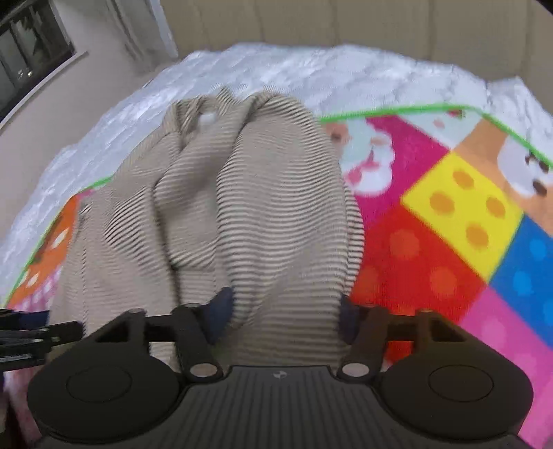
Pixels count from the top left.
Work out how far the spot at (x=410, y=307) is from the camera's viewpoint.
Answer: approximately 14.5 centimeters
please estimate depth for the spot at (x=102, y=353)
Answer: approximately 5.4 centimeters
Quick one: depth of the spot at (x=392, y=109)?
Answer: approximately 25.2 centimeters
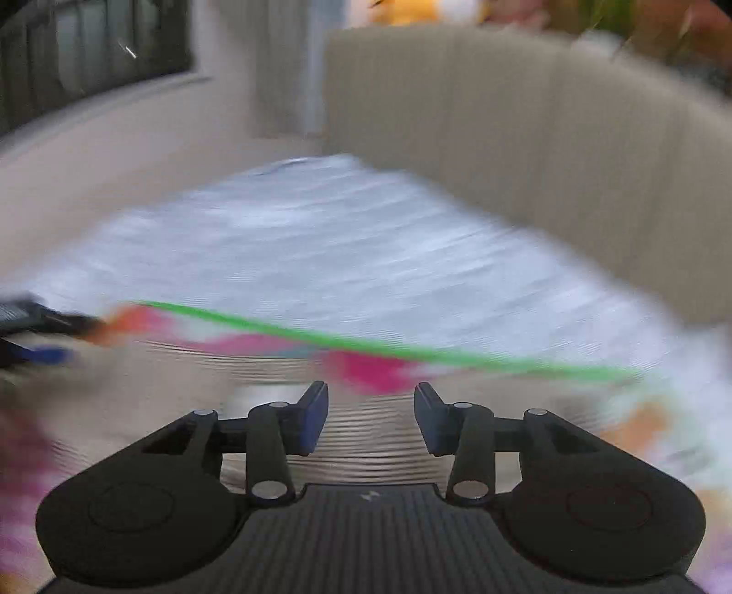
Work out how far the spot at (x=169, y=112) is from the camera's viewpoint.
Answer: approximately 103.5 centimeters
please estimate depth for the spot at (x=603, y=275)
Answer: approximately 41.4 centimeters
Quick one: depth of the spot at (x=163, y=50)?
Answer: approximately 87.9 centimeters
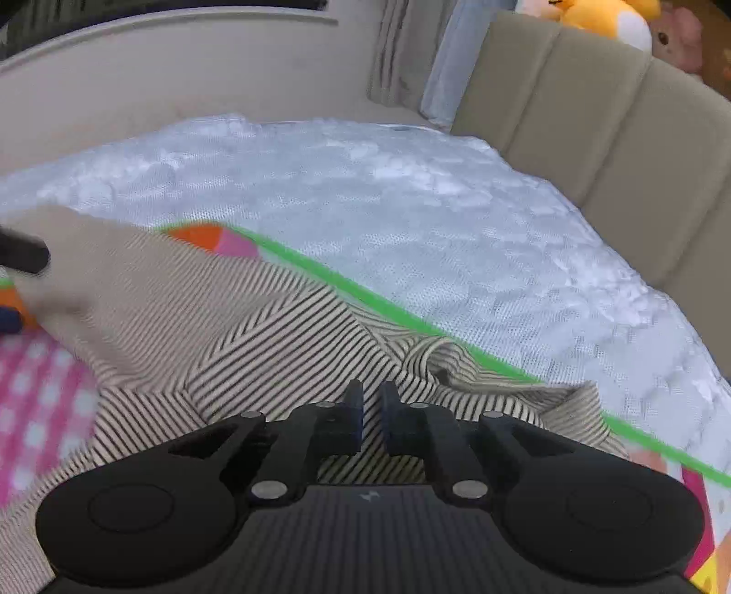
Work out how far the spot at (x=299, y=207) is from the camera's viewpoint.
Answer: approximately 28.5 centimeters
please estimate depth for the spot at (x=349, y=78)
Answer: approximately 115.0 centimeters
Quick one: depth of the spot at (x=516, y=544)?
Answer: approximately 4.1 centimeters
